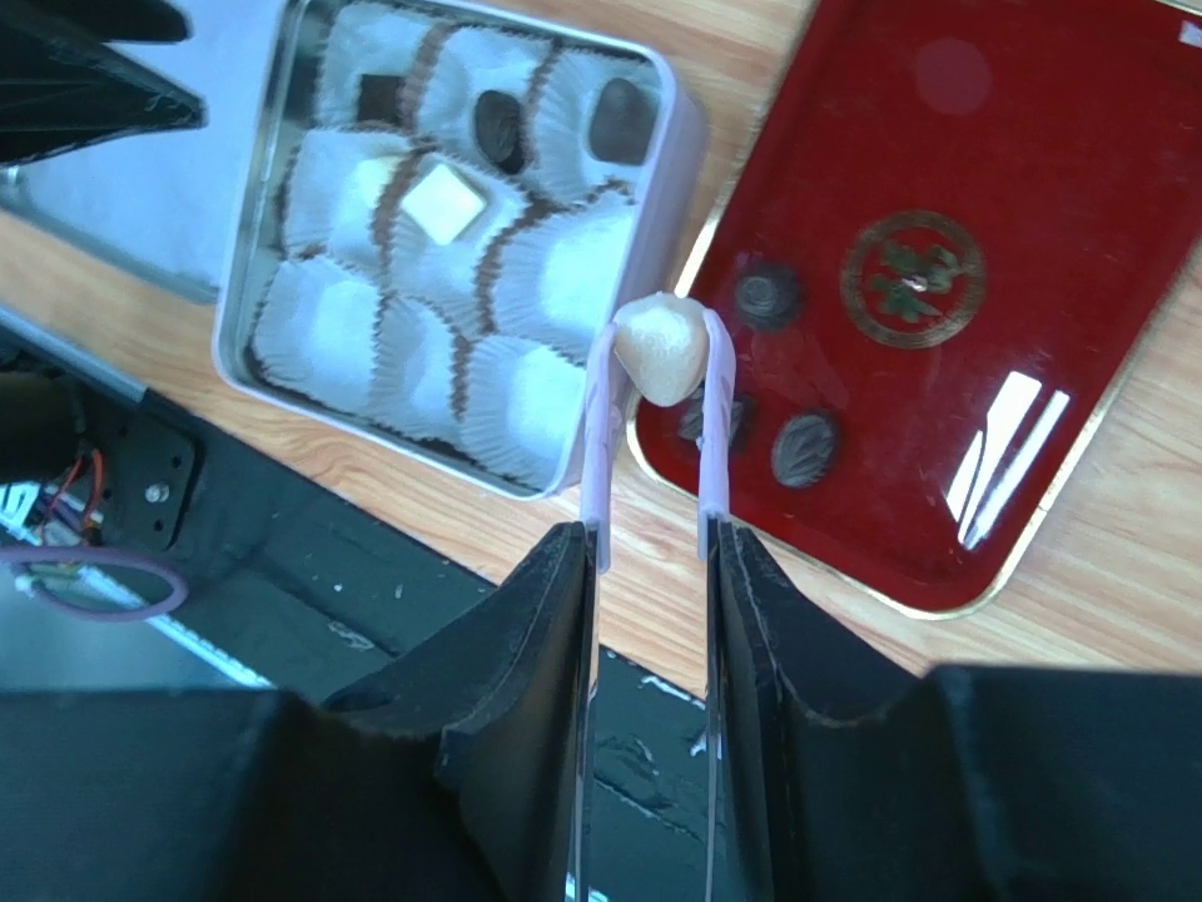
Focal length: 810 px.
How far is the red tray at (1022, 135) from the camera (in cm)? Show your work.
Physical size ≈ 16.6 cm
Opposite edges: (754, 148), (1131, 348)
Size in the image = √((1131 - 754)² + (348 - 148)²) = 427 px
Distance from the camera = focal length × physical size / size in the image = 810 × 16.6 / 427 = 31.5 cm
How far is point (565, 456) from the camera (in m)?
0.323
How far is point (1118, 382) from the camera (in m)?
0.299
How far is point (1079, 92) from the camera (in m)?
0.303
